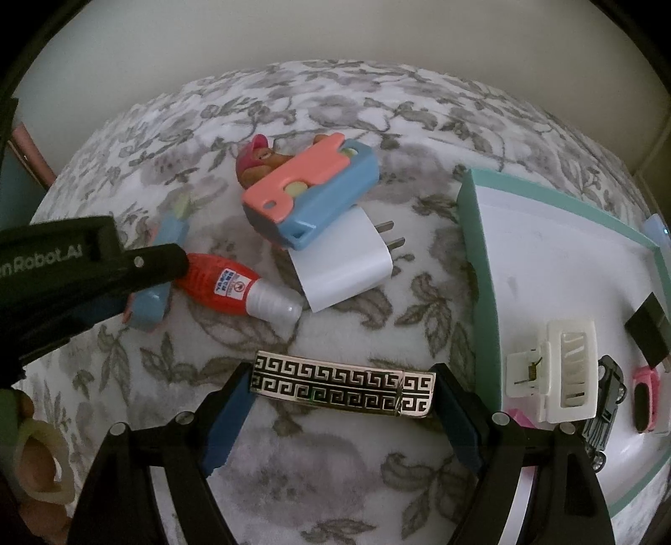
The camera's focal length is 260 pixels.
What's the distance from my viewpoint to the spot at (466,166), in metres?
0.160 metres, roughly.
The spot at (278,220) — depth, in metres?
Roughly 0.096 metres from the viewpoint.
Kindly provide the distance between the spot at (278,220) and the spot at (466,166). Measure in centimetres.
Best guess: 15.3 centimetres.
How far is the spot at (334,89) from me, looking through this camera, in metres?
It's roughly 0.224 metres from the lens.
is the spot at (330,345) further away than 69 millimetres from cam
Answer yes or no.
Yes
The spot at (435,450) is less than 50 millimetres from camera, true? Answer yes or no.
No
